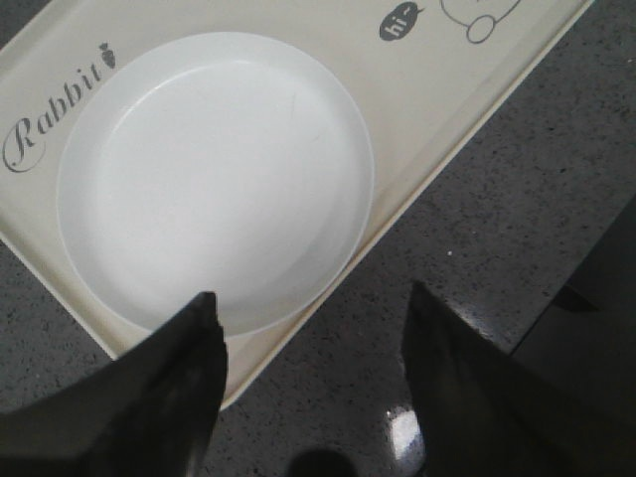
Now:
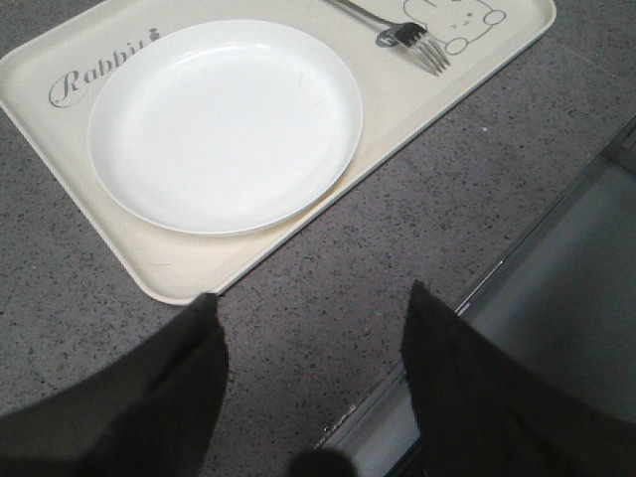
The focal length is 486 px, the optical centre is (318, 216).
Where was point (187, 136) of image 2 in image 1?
[171, 196]
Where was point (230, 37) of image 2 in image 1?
[199, 53]
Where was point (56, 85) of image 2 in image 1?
[8, 141]
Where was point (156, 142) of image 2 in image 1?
[138, 208]
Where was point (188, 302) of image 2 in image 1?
hidden
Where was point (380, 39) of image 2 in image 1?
[384, 28]
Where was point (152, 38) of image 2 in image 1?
[105, 59]
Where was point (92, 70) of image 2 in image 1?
[45, 114]
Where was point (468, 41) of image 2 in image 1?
[496, 19]
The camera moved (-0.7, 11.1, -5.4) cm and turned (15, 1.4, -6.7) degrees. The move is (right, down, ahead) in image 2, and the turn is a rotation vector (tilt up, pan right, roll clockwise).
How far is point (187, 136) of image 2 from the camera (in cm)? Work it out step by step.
Same point in image 1: (171, 196)
Lens distortion: small
Without the rotation = (171, 196) rotated by (-15, -1.4, 6.7) degrees = (151, 307)
Parallax in y = 307 - 136 = 171 px
Pixels from centre = 307 - 216 = 91 px
Depth = (focal length * move down - pixels from centre * move ahead) / parallax = (486 * 11.1 - 91 * (-5.4)) / 171 = (5394.6 - (-491.4)) / 171 = 5886 / 171 = 34.4 cm
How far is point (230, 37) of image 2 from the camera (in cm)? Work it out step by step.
Same point in image 1: (199, 53)
Lens distortion: small
Without the rotation = (199, 53) rotated by (-15, -1.4, 6.7) degrees = (205, 173)
Parallax in y = 173 - 37 = 136 px
Pixels from centre = 173 - 216 = -43 px
Depth = (focal length * move down - pixels from centre * move ahead) / parallax = (486 * 11.1 - (-43) * (-5.4)) / 136 = (5394.6 - 232.2) / 136 = 5162.4 / 136 = 38.0 cm
